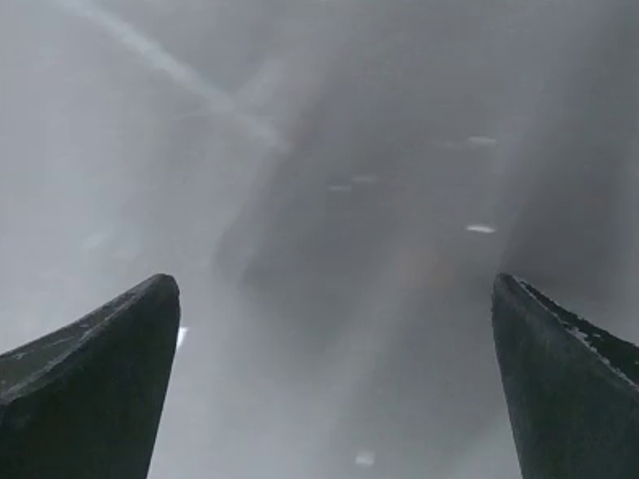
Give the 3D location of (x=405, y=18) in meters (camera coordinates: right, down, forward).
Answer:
(0.019, -0.050, 0.140)

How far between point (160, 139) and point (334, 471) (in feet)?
0.332

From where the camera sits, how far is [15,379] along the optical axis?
0.089 m

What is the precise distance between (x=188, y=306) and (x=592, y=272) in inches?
4.11

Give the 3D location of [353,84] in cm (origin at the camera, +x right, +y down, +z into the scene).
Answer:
(0.8, -3.6, 14.7)

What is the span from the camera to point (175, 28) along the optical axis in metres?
0.155

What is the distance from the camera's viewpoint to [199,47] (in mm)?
154

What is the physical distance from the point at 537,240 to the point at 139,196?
4.02 inches

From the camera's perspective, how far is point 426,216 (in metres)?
0.151

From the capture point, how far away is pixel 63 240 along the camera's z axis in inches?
7.11

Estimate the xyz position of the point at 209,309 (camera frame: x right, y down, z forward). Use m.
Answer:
(-0.030, 0.019, 0.174)

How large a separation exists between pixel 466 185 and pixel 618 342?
0.182 ft

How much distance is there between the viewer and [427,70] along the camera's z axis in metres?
0.141

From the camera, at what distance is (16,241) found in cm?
18.5

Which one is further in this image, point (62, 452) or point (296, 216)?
point (296, 216)

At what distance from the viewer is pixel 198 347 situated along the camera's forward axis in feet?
0.586

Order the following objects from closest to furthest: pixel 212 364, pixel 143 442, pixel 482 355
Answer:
pixel 143 442 → pixel 482 355 → pixel 212 364

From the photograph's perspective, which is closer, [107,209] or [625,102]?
[625,102]

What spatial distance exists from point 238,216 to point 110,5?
62mm

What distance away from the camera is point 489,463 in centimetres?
16.5

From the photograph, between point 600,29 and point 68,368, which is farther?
point 600,29

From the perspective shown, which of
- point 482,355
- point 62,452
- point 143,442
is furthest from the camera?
point 482,355

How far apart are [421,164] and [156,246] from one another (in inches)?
2.96
